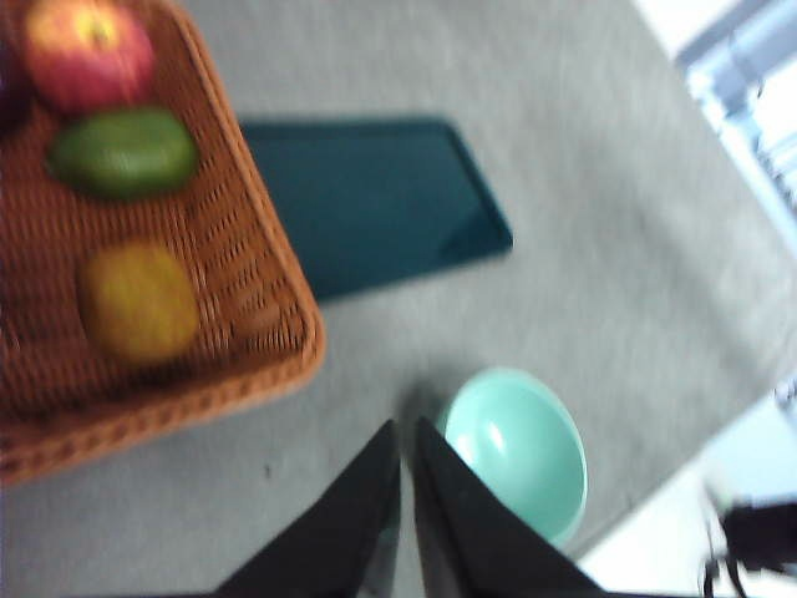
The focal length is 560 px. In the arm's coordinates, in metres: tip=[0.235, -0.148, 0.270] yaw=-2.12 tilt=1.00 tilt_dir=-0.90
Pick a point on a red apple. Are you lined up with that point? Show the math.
Red apple: pixel (90, 55)
Where the gripper would land, going straight down: (200, 569)
Gap right in the image ≈ -0.122 m
Gap up in the image ≈ 0.250 m
Image right, in the arm's axes = (cos(yaw), sin(yaw)) = (cos(-2.12), sin(-2.12)) = (-0.522, -0.853)
Image up, in the arm's axes = (-sin(yaw), cos(yaw)) = (0.853, -0.522)
Move = gap right × image right + gap up × image up = -0.122 × (-0.522, -0.853) + 0.250 × (0.853, -0.522) = (0.277, -0.026) m
Goal = tip + move = (0.235, -0.148) + (0.277, -0.026) = (0.512, -0.174) m
Distance to move = √(0.277² + (-0.026)²) = 0.278 m
Lined up (within 0.02 m)? 0.278 ≥ 0.02, so no
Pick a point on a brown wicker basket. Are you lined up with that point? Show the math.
Brown wicker basket: pixel (72, 405)
Where the gripper would land, going straight down: (200, 569)
Gap right in the image ≈ -0.082 m
Gap up in the image ≈ 0.075 m
Image right, in the arm's axes = (cos(yaw), sin(yaw)) = (cos(-2.12), sin(-2.12)) = (-0.522, -0.853)
Image up, in the arm's axes = (-sin(yaw), cos(yaw)) = (0.853, -0.522)
Move = gap right × image right + gap up × image up = -0.082 × (-0.522, -0.853) + 0.075 × (0.853, -0.522) = (0.107, 0.031) m
Goal = tip + move = (0.235, -0.148) + (0.107, 0.031) = (0.342, -0.117) m
Distance to move = √(0.107² + 0.031²) = 0.111 m
Lined up (within 0.02 m)? 0.111 ≥ 0.02, so no
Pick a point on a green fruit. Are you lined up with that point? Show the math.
Green fruit: pixel (128, 155)
Where the gripper would land, going straight down: (200, 569)
Gap right in the image ≈ -0.090 m
Gap up in the image ≈ 0.206 m
Image right, in the arm's axes = (cos(yaw), sin(yaw)) = (cos(-2.12), sin(-2.12)) = (-0.522, -0.853)
Image up, in the arm's axes = (-sin(yaw), cos(yaw)) = (0.853, -0.522)
Move = gap right × image right + gap up × image up = -0.090 × (-0.522, -0.853) + 0.206 × (0.853, -0.522) = (0.223, -0.031) m
Goal = tip + move = (0.235, -0.148) + (0.223, -0.031) = (0.458, -0.179) m
Distance to move = √(0.223² + (-0.031)²) = 0.225 m
Lined up (within 0.02 m)? 0.225 ≥ 0.02, so no
